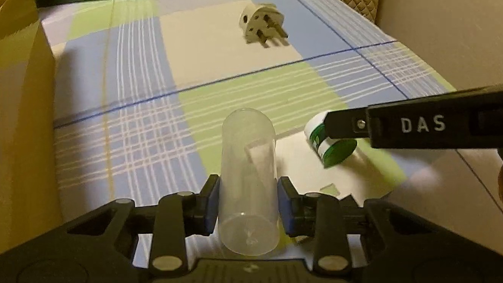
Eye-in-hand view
the grey plug adapter physical width (centimeters) = 5
the grey plug adapter depth from viewpoint (centimeters) = 32
